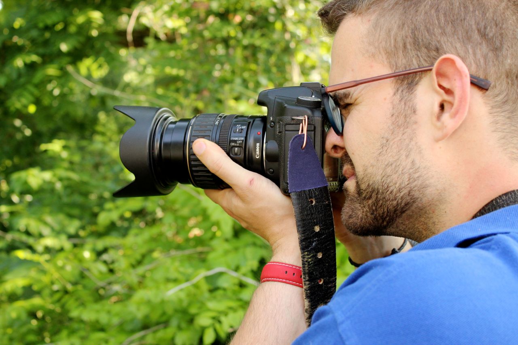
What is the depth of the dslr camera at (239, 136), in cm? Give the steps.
Edge pixels: (120, 139), (340, 133)
True span ≈ 21.3 cm
Span in the image = √((340 - 120)² + (139 - 133)²) = 220 px
Focal length ≈ 1520 px
Distance = focal length × true span / span in the image = 1520 × 21.3 / 220 = 147.2 cm
